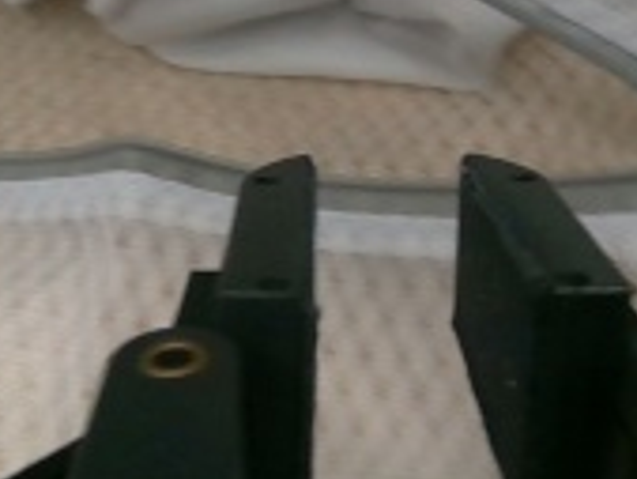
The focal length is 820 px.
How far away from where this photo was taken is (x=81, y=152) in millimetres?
175

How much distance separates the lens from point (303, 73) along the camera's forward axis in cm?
18.0

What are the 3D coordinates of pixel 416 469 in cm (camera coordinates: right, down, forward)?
(1.7, 3.9, 14.4)

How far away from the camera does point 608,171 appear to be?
164 millimetres

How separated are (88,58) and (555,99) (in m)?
0.106

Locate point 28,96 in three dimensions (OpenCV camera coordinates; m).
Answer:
(-0.066, -0.033, 0.184)

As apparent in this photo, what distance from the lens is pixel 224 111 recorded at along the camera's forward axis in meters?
0.179

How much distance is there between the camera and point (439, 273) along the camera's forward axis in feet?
0.528

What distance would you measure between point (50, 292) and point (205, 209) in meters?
0.034

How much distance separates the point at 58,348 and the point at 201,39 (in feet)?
0.242

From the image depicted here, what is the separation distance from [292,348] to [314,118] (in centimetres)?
11.1

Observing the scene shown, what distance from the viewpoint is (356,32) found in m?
0.178

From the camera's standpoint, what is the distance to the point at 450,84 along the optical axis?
17.7cm

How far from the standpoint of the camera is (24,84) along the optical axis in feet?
0.609

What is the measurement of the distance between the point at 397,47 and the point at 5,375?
104 millimetres

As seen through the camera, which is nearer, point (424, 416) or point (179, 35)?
point (424, 416)

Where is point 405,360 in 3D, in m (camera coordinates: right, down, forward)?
(0.016, 0.022, 0.152)

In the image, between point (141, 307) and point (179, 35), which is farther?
point (179, 35)

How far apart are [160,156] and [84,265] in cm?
2.8

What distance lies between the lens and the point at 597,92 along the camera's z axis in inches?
6.92
